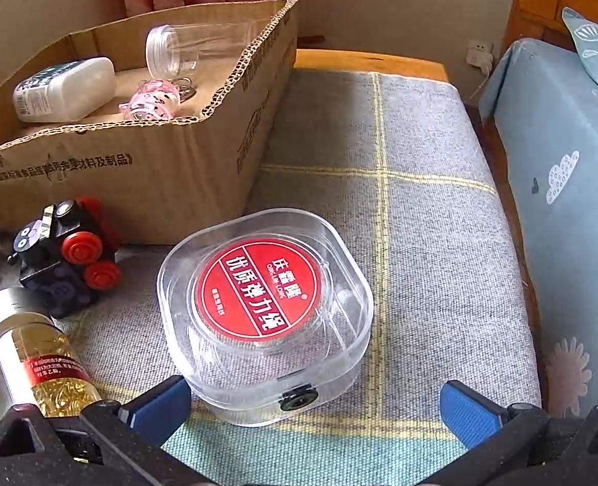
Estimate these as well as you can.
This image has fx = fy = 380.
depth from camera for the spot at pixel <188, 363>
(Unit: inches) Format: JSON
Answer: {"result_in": 4.8}
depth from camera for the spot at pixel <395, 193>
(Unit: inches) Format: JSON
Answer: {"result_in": 8.8}
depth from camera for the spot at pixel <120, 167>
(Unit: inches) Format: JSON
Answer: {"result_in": 6.0}
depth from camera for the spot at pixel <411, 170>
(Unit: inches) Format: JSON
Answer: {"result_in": 9.4}
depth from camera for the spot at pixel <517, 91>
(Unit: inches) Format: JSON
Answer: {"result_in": 33.8}
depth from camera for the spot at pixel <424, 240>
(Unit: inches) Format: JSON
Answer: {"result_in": 7.8}
